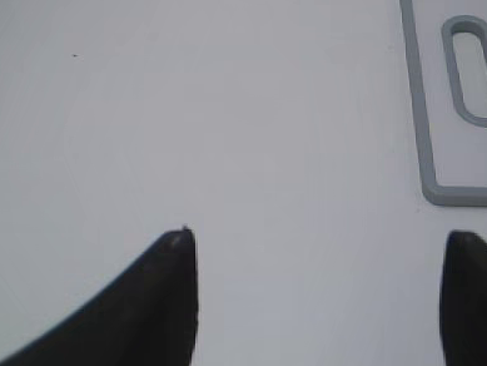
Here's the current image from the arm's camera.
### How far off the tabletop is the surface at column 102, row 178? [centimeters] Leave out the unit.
0.0

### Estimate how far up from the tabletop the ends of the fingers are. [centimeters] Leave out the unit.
22.0

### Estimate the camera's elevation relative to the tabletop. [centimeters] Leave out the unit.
33.3

